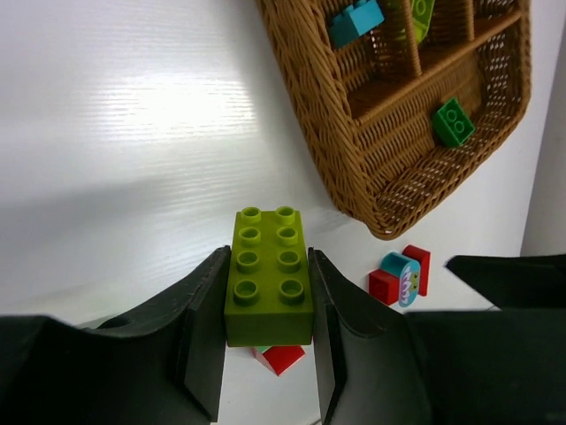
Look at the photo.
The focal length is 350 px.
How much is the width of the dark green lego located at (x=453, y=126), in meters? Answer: Around 0.040 m
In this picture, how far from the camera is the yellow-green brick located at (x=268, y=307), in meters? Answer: Around 0.118 m
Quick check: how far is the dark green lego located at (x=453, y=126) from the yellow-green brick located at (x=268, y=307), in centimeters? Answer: Around 36.7 cm
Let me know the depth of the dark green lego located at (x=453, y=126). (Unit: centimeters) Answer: Around 39.7 cm
